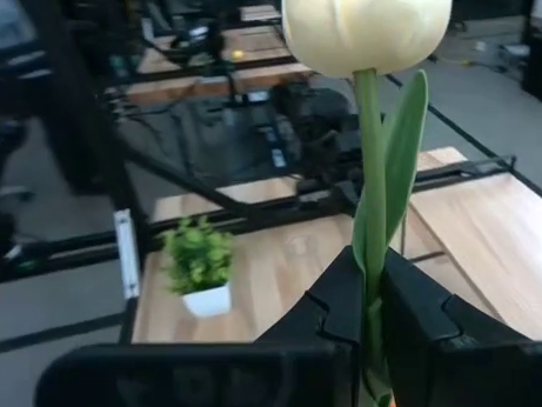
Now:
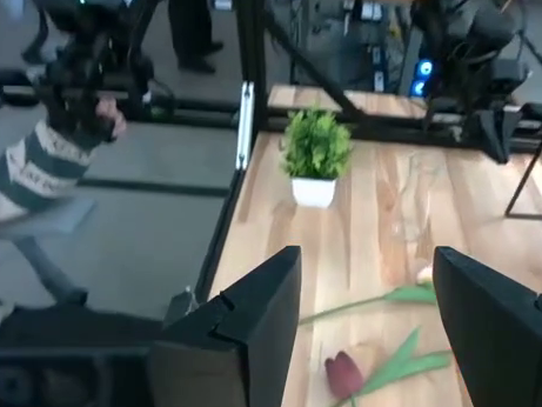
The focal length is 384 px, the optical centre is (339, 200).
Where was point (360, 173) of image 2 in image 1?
[258, 265]
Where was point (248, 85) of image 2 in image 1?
[123, 213]
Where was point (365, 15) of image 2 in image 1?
[254, 99]
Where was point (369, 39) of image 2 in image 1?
[260, 121]
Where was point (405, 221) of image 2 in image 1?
hidden
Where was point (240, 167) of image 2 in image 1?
[131, 295]
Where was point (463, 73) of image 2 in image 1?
[320, 150]
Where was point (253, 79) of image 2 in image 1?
[127, 206]
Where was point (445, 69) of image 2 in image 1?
[305, 150]
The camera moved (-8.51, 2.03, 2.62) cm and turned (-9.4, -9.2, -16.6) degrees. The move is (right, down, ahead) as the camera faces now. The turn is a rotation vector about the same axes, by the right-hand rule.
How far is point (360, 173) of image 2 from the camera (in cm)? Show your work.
In image 1: (258, 265)
Lens distortion: small
With the camera's turn undone = (258, 265) rotated by (9.4, 9.2, 16.6) degrees = (315, 185)
Disparity in x = 315 − 360 = -45 px
Pixels from centre = 315 − 339 = -24 px
Depth = (focal length × move right − pixels from centre × move ahead) ÷ disparity = (384 × (-8.51) − (-24) × 2.62) ÷ (-45) = (-3267.84 − (-62.88)) ÷ (-45) = -3204.96 ÷ (-45) = 71.2 cm
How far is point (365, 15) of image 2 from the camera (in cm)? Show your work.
In image 1: (254, 99)
Lens distortion: small
With the camera's turn undone = (254, 99) rotated by (9.4, 9.2, 16.6) degrees = (356, 18)
Disparity in x = 356 − 365 = -9 px, too small to triangulate
Depth ≈ 286.9 cm
